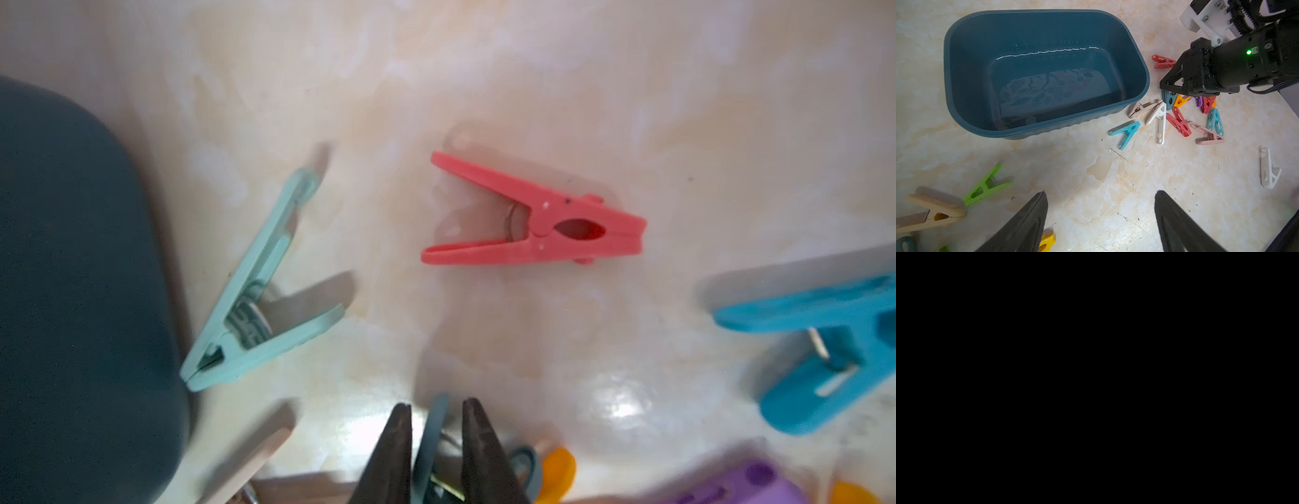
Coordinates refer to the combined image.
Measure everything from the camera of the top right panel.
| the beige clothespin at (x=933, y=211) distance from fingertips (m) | 0.185 |
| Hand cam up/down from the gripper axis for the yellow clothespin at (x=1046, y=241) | down |
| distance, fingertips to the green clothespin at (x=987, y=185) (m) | 0.155 |
